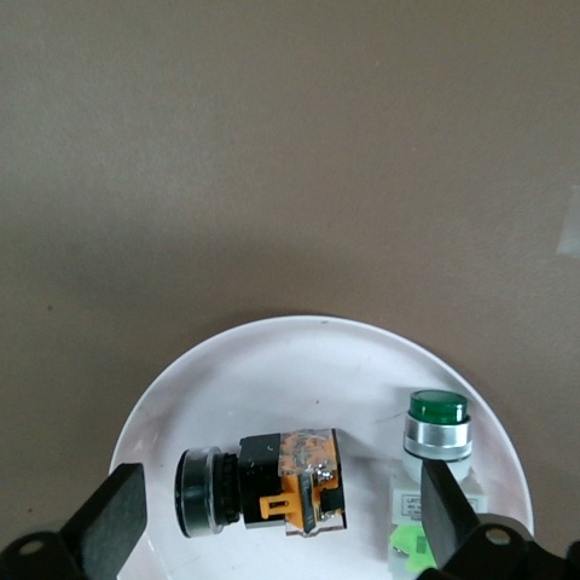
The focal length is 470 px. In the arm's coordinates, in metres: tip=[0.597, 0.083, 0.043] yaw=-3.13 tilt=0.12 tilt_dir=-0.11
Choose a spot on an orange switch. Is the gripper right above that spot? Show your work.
Orange switch: at (288, 481)
Going straight down, the gripper lands at: (305, 425)
Offset right in the picture ~ -0.003 m
Offset up in the picture ~ -0.013 m
Picture right, in the arm's axes = (cos(yaw), sin(yaw)) = (cos(-3.13), sin(-3.13)) = (-1.000, -0.012)
Picture up, in the arm's axes = (-sin(yaw), cos(yaw)) = (0.012, -1.000)
Move = offset right * picture right + offset up * picture up = -0.003 * (-1.000, -0.012) + (-0.013) * (0.012, -1.000) = (0.003, 0.013) m
New position = tip + move = (0.597, 0.083) + (0.003, 0.013) = (0.600, 0.096) m
Length of the move = sqrt(0.003**2 + 0.013**2) = 0.013 m
Lined up (within 0.02 m)? 0.013 < 0.02, so yes
